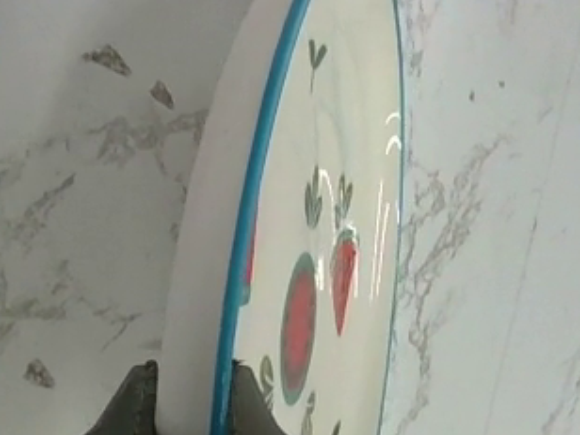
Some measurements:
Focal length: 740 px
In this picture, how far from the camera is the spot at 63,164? The spot at 63,164 is at a depth of 20.2 cm.
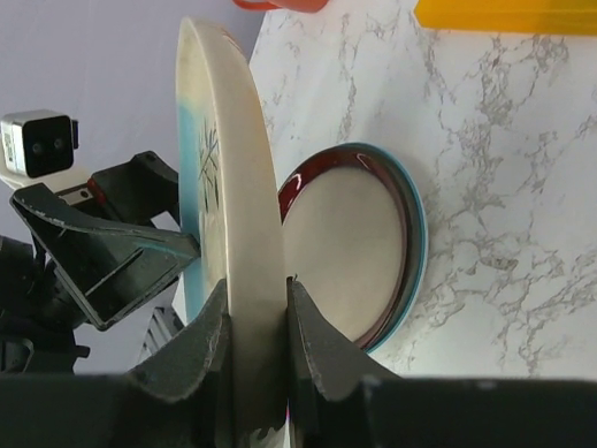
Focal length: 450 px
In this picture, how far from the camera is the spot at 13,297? The spot at 13,297 is at a depth of 31.6 cm.
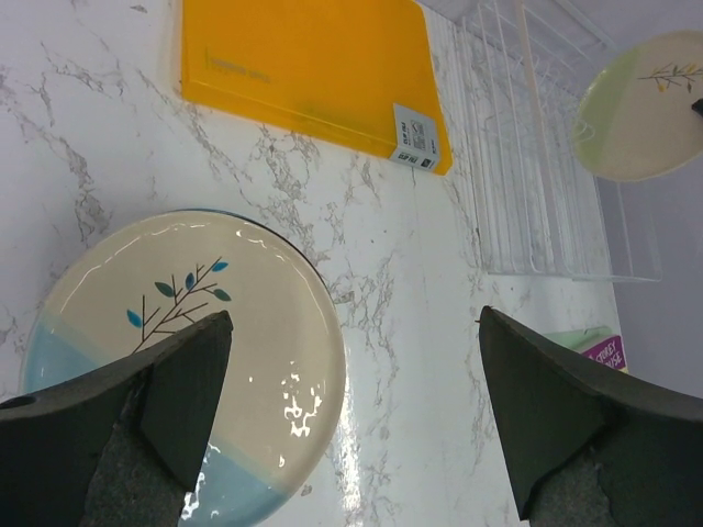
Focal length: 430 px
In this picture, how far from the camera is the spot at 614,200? The spot at 614,200 is at a depth of 87.2 cm.
